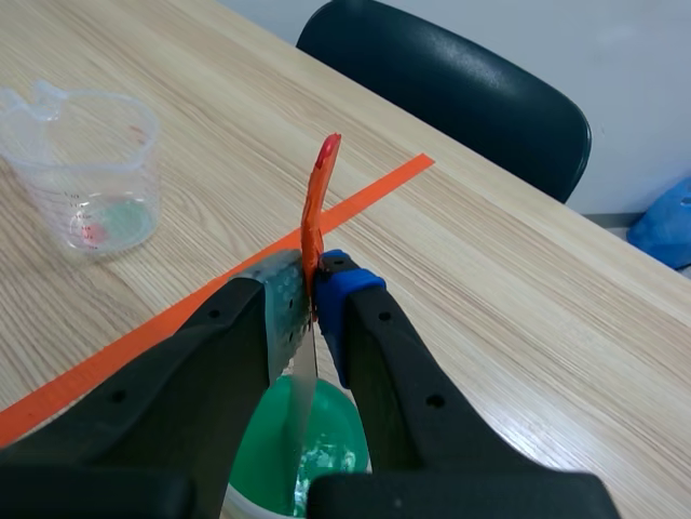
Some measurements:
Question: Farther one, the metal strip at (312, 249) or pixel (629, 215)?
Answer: The farther one is pixel (629, 215).

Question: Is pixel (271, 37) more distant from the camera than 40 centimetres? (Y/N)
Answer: Y.

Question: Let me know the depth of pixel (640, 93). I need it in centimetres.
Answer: 119.2 centimetres, roughly.

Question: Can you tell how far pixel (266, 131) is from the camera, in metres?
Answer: About 0.455 metres from the camera.

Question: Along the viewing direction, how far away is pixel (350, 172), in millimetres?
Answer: Its depth is about 433 millimetres.

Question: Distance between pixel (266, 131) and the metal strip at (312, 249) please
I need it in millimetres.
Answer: roughly 370 millimetres

